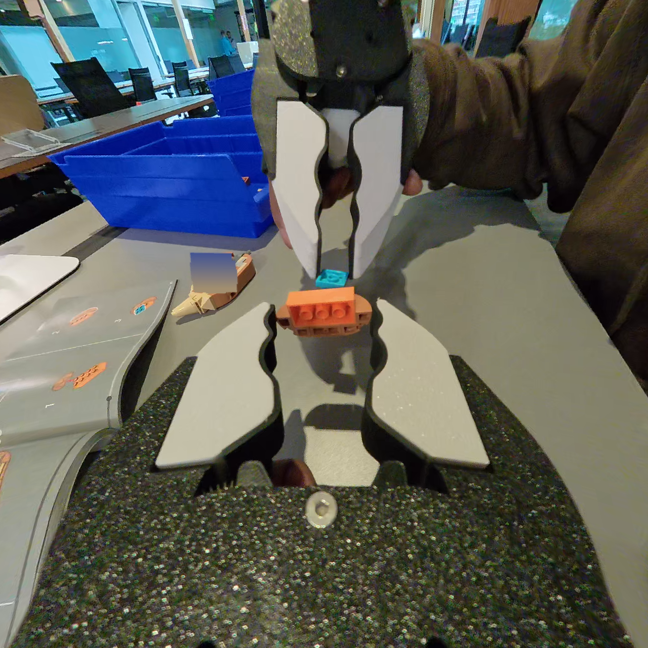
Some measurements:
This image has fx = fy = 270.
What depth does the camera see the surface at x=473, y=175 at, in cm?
Roughly 30.3 cm
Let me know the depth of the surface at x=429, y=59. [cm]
Roughly 22.1 cm
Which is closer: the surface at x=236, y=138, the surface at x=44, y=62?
The surface at x=236, y=138
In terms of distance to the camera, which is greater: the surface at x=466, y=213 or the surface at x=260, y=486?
The surface at x=466, y=213
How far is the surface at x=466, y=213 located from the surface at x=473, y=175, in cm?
Roughly 6.2 cm
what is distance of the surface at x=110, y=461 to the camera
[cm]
Roughly 6.2 cm
